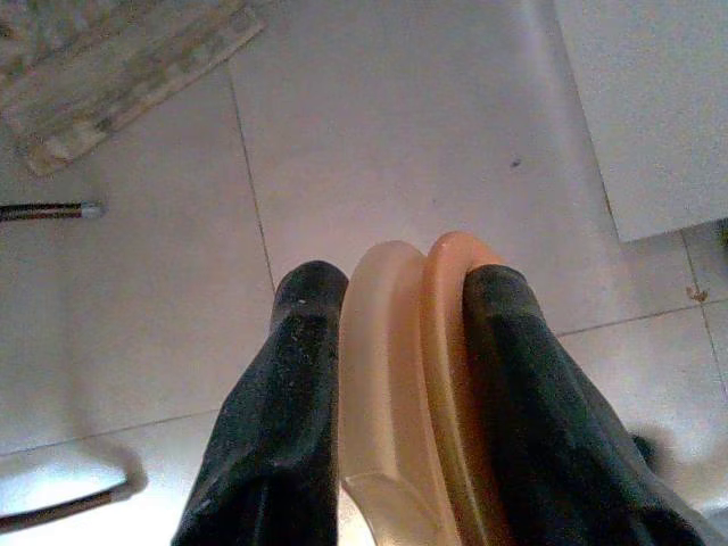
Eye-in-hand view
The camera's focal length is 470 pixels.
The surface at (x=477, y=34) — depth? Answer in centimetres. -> 66.4 cm.
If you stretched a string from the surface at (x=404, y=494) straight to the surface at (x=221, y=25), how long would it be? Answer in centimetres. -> 78.9 cm.
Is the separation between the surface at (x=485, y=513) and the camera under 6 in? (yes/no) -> Yes.
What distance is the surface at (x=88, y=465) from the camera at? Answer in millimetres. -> 685 mm.
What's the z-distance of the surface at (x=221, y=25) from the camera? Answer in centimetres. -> 70.3 cm.
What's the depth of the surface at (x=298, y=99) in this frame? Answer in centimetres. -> 69.5 cm.
